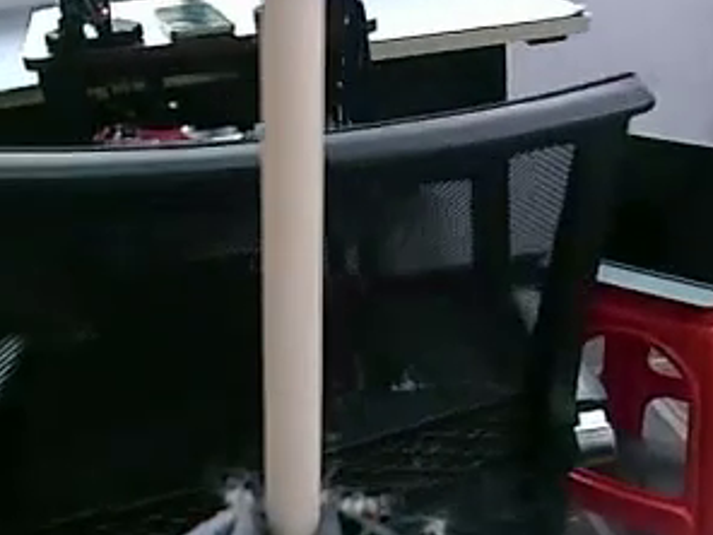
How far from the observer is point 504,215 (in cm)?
65.1

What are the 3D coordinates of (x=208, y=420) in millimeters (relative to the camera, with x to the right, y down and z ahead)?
(-98, 101, 715)

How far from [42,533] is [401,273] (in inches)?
12.95

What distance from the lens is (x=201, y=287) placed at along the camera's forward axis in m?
0.65

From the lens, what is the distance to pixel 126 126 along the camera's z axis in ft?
4.38

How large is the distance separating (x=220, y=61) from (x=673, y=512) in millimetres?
888

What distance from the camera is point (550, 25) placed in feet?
5.50

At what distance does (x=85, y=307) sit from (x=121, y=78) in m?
0.71

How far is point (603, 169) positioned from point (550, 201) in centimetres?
3.6

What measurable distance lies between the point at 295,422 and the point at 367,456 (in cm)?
62.6

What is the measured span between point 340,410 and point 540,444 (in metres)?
0.15

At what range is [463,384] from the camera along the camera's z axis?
0.72m

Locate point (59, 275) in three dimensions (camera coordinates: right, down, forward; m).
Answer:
(-0.176, 0.005, 0.643)

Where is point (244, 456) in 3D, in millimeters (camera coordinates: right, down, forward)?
(-76, 128, 729)

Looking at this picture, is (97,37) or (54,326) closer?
(54,326)

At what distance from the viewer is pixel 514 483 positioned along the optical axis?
2.520ft

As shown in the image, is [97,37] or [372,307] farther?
[97,37]

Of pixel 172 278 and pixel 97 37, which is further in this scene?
pixel 97 37

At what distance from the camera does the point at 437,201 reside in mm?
638

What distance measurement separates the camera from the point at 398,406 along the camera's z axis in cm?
72.2

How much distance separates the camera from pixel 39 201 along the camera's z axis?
60.6 cm
